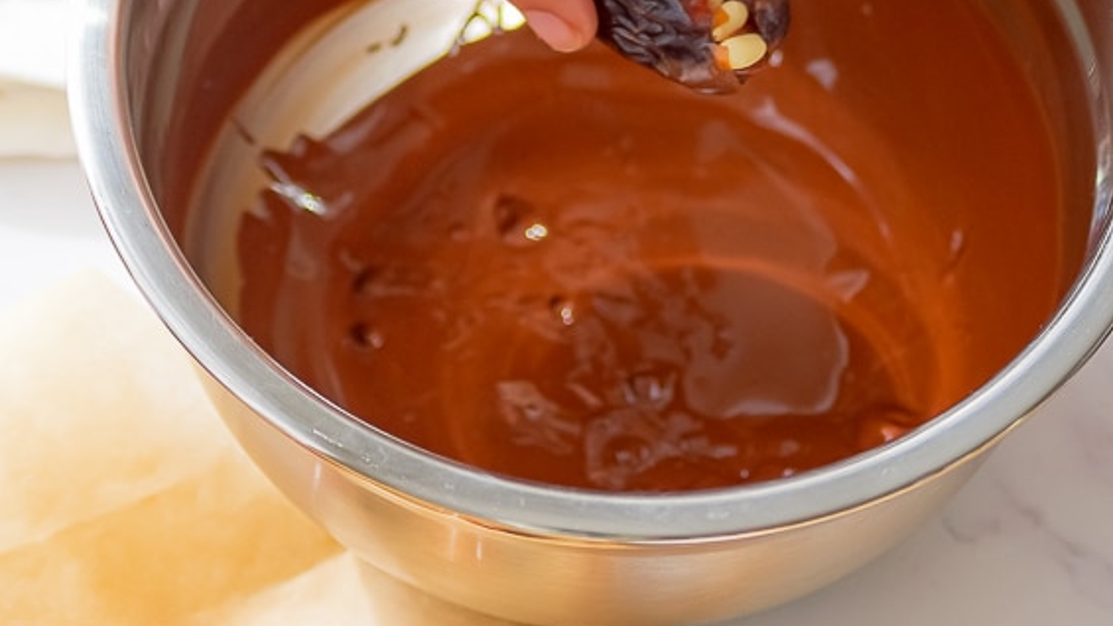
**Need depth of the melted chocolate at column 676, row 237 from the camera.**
Close to 52.2 centimetres.

